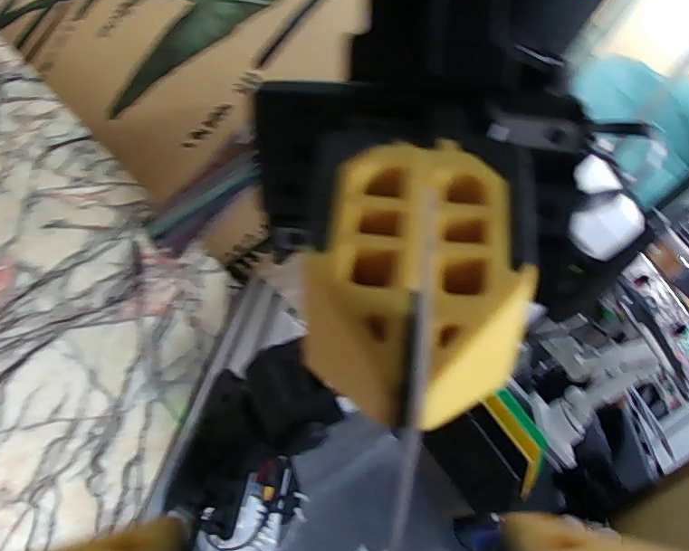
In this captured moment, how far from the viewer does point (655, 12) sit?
0.630 m

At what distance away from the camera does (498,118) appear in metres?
0.155

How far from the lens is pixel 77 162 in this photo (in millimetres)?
646

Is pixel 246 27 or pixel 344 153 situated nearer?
pixel 344 153

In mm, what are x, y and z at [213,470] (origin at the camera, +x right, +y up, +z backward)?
(-117, -176, -515)

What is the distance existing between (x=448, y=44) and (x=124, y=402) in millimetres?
442

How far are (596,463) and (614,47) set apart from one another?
9.536ft

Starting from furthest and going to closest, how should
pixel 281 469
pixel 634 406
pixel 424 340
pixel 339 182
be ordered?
pixel 634 406, pixel 281 469, pixel 339 182, pixel 424 340

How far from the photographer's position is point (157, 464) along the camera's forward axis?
0.487 meters

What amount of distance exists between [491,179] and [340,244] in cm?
4.0

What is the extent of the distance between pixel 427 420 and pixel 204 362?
1.761ft

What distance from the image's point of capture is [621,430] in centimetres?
323.7

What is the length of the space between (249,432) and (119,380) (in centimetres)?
12.6

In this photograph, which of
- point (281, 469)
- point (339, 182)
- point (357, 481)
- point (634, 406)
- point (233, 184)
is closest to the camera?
point (339, 182)

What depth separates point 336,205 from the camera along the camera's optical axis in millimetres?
138

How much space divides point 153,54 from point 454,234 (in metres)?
0.683

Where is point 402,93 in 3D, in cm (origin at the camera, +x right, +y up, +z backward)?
(1.6, 5.0, -16.3)

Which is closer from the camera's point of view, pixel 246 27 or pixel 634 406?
pixel 246 27

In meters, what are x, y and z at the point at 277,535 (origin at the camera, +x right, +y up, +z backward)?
(-0.064, -0.251, -0.543)

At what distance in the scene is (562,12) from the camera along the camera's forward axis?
215 millimetres

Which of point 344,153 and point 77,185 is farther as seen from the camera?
point 77,185

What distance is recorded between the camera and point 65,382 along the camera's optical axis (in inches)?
18.06

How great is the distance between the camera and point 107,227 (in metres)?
0.626
